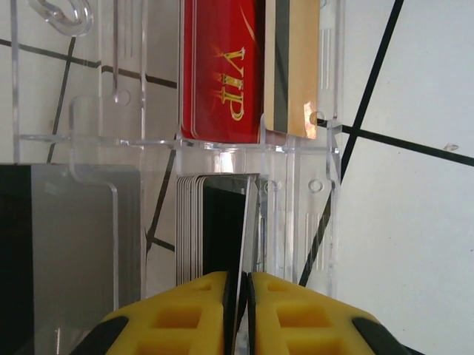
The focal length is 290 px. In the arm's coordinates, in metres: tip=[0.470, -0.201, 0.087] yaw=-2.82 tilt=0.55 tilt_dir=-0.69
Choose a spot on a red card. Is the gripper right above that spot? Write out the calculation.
Red card: pixel (223, 78)
Where the gripper would land: (240, 285)
Gap right in the image ≈ -0.011 m
Gap up in the image ≈ 0.073 m
Image right, in the arm's axes = (cos(yaw), sin(yaw)) = (cos(-2.82), sin(-2.82)) = (-0.949, -0.316)
Image up, in the arm's axes = (-sin(yaw), cos(yaw)) = (0.316, -0.949)
Move = gap right × image right + gap up × image up = -0.011 × (-0.949, -0.316) + 0.073 × (0.316, -0.949) = (0.034, -0.066) m
Goal = tip + move = (0.470, -0.201) + (0.034, -0.066) = (0.504, -0.267) m
Length of the move = √(0.034² + (-0.066)²) = 0.074 m
Lined up (within 0.02 m)? 0.074 ≥ 0.02, so no
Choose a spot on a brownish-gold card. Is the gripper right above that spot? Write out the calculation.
Brownish-gold card: pixel (292, 20)
Where the gripper would land: (240, 285)
Gap right in the image ≈ 0.012 m
Gap up in the image ≈ 0.105 m
Image right, in the arm's axes = (cos(yaw), sin(yaw)) = (cos(-2.82), sin(-2.82)) = (-0.949, -0.316)
Image up, in the arm's axes = (-sin(yaw), cos(yaw)) = (0.316, -0.949)
Move = gap right × image right + gap up × image up = 0.012 × (-0.949, -0.316) + 0.105 × (0.316, -0.949) = (0.022, -0.103) m
Goal = tip + move = (0.470, -0.201) + (0.022, -0.103) = (0.492, -0.304) m
Length of the move = √(0.022² + (-0.103)²) = 0.105 m
Lined up (within 0.02 m)? 0.105 ≥ 0.02, so no
